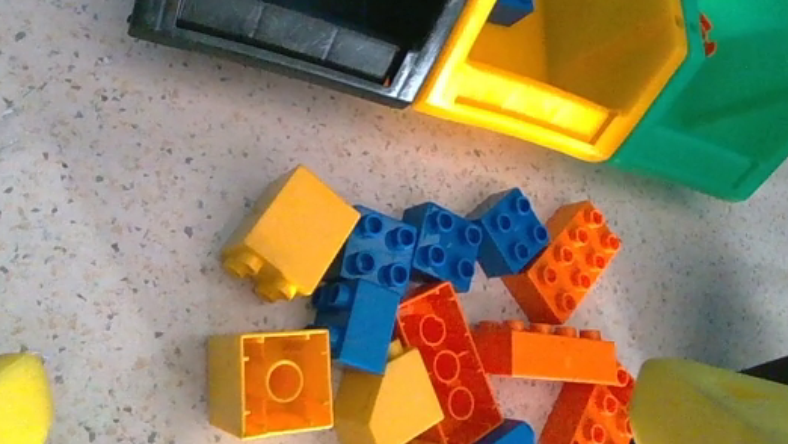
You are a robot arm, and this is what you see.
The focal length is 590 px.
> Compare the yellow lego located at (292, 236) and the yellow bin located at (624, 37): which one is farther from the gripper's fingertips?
yellow bin
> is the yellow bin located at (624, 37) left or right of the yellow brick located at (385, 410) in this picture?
right
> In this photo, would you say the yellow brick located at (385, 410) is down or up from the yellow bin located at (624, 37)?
down
